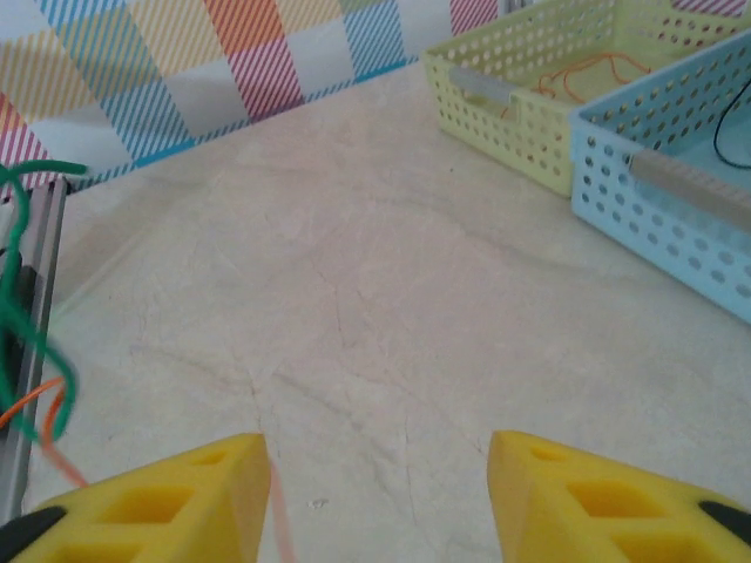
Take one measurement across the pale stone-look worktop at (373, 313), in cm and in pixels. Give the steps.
True span ≈ 51.4 cm
Opposite edges: (53, 313), (725, 313)
Apparent span = 725 − 53 = 672 px
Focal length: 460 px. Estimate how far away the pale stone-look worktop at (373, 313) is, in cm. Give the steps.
Depth = focal length × true span ÷ apparent span = 460 × 51.4 ÷ 672 = 35.2 cm
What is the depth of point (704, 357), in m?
0.26
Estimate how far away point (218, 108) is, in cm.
65.2
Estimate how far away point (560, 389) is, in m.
0.26
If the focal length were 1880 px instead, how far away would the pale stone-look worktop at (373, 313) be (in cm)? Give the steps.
Depth = focal length × true span ÷ apparent span = 1880 × 51.4 ÷ 672 = 143.8 cm
